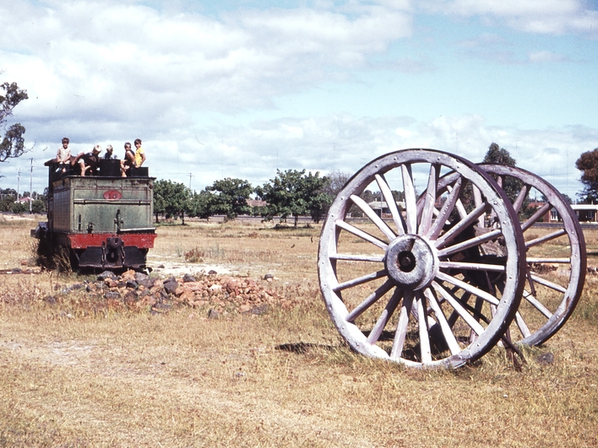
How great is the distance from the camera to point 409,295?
6700mm

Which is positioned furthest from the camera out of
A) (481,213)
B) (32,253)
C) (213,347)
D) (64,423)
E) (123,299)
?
(32,253)

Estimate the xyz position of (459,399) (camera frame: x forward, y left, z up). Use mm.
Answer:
(5753, -1356, -1481)

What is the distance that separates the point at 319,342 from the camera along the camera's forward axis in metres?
8.36

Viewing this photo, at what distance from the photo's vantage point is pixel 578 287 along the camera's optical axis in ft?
22.8

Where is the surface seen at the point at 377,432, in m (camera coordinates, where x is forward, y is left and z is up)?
(5.00, -0.57, -1.53)

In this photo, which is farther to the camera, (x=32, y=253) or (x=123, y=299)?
(x=32, y=253)

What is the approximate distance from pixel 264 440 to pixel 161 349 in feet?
11.6

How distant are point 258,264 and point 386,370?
14398mm

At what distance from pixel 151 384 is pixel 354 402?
1.96m

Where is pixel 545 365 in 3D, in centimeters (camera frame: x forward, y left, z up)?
(691, -249, -143)

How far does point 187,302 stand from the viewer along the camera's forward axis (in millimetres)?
11292

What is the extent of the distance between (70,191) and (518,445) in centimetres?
1254

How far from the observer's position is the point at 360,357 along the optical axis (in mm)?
6860

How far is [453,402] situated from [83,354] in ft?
14.0

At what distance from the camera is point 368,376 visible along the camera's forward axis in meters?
6.49

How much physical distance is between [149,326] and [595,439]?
6.16 metres

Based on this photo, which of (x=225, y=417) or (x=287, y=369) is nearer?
(x=225, y=417)

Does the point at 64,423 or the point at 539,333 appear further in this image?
the point at 539,333

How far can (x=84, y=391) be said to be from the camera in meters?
6.01

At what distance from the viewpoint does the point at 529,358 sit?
691 centimetres

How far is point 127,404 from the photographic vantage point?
5.63m

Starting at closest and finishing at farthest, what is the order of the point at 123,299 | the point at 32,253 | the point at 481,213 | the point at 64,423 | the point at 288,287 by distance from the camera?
1. the point at 64,423
2. the point at 481,213
3. the point at 123,299
4. the point at 288,287
5. the point at 32,253
